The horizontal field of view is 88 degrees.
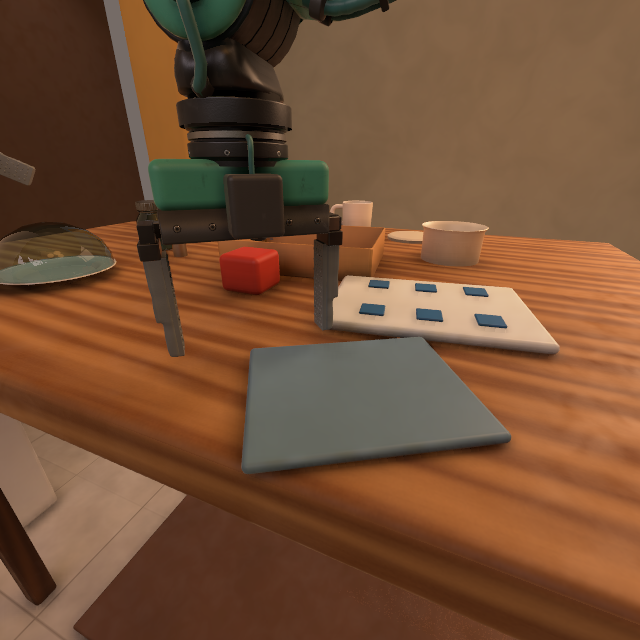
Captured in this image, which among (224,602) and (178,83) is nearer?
(178,83)

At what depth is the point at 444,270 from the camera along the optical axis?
1.757 ft

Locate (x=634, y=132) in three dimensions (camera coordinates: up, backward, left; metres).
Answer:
(1.414, -2.516, -2.371)

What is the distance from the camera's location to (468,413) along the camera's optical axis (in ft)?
0.705

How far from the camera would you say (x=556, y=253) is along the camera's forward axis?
0.641 meters

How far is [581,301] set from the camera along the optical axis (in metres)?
0.415

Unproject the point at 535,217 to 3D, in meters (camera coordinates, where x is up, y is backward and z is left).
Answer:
(0.909, -2.959, -1.911)

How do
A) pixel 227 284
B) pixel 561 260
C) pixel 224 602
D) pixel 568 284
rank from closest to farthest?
1. pixel 227 284
2. pixel 568 284
3. pixel 561 260
4. pixel 224 602

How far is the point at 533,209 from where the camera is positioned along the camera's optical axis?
294.2 centimetres

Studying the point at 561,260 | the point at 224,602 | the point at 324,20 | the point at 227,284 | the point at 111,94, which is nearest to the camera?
the point at 324,20

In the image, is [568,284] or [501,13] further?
[501,13]

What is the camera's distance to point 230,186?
185 mm

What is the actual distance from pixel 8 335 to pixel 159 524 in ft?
3.148

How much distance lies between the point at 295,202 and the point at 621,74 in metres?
3.555

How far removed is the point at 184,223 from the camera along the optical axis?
0.665 ft

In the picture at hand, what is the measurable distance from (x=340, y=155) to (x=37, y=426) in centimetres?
360.2

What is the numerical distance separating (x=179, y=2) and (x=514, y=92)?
3460 mm

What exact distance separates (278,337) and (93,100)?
83.45 inches

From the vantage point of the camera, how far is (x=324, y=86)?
3.198 meters

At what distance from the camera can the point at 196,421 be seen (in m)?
0.219

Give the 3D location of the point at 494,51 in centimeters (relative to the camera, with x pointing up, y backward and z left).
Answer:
(212.4, -264.0, -138.1)

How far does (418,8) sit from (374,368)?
363.4cm

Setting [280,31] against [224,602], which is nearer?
[280,31]
